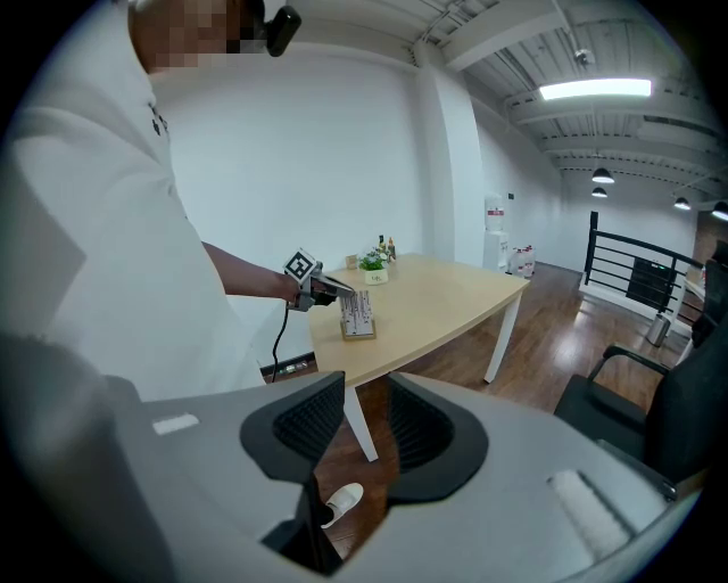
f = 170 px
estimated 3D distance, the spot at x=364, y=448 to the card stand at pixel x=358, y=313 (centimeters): 63.3
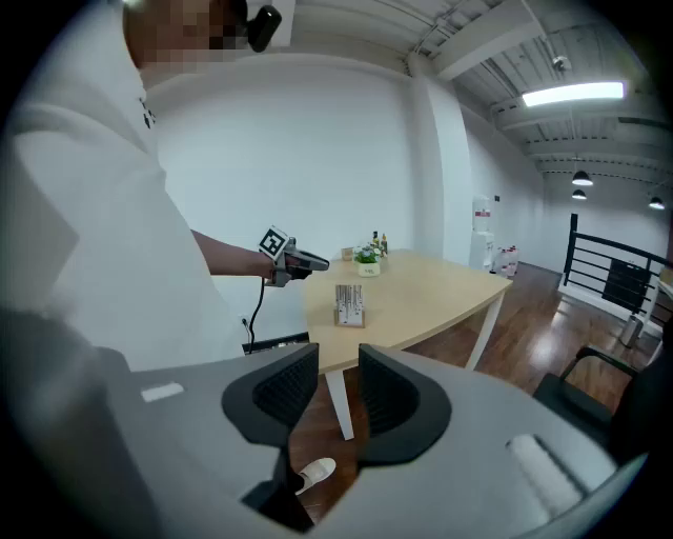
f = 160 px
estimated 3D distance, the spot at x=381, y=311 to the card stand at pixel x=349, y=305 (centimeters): 14.5
